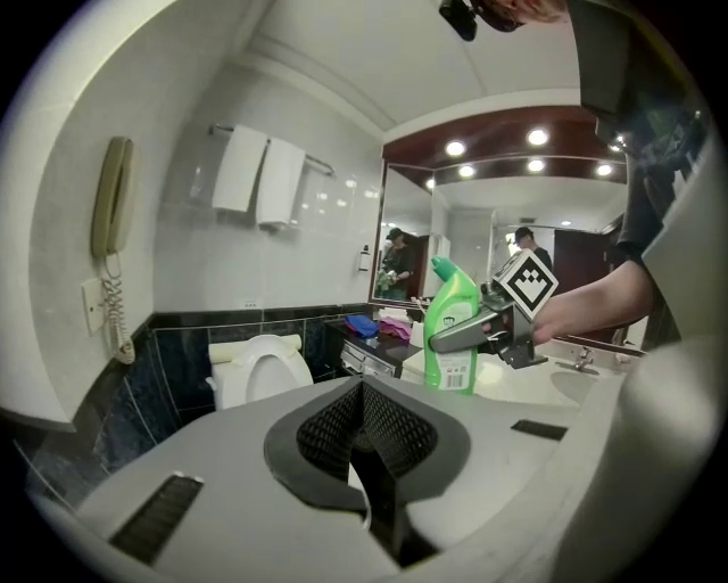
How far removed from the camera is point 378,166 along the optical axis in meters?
1.104

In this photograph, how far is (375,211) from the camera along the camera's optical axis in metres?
1.150

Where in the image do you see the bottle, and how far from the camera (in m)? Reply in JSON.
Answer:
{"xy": [454, 304], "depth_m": 0.235}

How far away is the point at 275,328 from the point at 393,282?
35.96 inches

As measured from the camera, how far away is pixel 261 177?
583mm

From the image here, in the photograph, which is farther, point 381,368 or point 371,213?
point 371,213

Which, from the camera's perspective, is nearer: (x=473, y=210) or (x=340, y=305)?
(x=340, y=305)

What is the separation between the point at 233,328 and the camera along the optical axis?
64.5 cm

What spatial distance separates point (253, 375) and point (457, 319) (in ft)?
2.171

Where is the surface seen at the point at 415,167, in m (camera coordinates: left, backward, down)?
(-0.429, -1.141, -0.937)

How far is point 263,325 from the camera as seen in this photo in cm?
74.1

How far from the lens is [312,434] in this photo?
0.062 meters

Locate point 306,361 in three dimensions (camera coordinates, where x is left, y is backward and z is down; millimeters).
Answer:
(319, -941, 434)

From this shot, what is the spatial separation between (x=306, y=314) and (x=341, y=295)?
0.256 meters

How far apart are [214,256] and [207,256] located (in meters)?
0.027

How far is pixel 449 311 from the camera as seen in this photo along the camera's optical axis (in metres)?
0.237

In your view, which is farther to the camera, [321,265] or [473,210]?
[473,210]

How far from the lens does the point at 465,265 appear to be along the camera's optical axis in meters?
2.174
